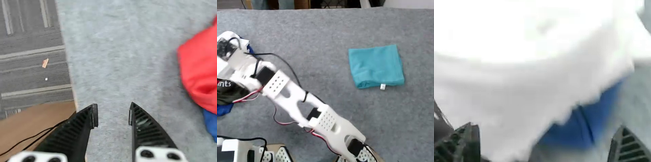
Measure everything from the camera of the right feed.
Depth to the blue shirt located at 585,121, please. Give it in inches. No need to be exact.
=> 10 inches
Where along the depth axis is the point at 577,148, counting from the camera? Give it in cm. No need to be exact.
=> 25 centimetres
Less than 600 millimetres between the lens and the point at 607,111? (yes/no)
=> Yes
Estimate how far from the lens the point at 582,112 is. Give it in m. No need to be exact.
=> 0.25 metres
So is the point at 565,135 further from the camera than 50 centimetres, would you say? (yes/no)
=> No
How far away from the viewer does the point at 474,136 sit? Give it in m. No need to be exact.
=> 0.12 metres
